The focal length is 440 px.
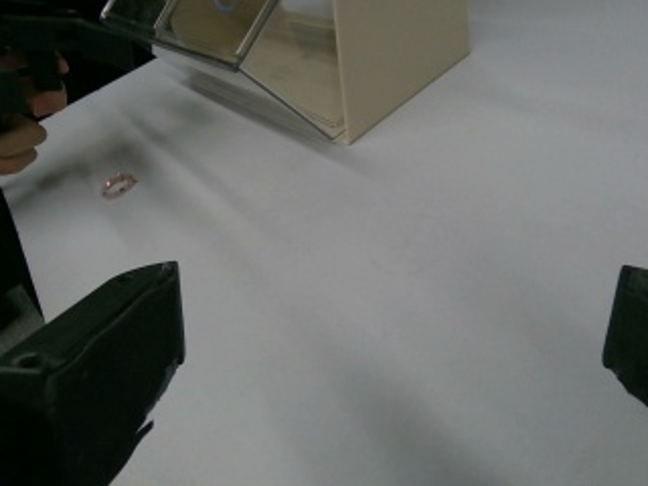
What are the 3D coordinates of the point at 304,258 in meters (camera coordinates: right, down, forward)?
(-0.010, 0.008, 0.230)

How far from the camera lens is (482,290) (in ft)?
0.598

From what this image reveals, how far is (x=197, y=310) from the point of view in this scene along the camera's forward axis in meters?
0.230

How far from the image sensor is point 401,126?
0.923ft

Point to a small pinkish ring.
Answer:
(120, 185)

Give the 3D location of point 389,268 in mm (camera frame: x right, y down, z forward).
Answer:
(31, 12, 207)

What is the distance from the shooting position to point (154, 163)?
1.162 feet

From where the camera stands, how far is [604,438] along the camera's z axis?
133 millimetres

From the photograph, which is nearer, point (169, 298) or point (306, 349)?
point (169, 298)

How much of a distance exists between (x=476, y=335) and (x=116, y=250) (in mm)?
230

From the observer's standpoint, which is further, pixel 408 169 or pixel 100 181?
pixel 100 181

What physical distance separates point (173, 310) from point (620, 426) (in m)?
0.139

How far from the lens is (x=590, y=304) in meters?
0.162

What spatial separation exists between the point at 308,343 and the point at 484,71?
8.77 inches

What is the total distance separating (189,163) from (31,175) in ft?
0.605

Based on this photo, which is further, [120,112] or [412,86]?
[120,112]

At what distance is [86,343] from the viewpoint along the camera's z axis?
0.065m

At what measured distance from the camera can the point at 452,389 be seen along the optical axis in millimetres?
159
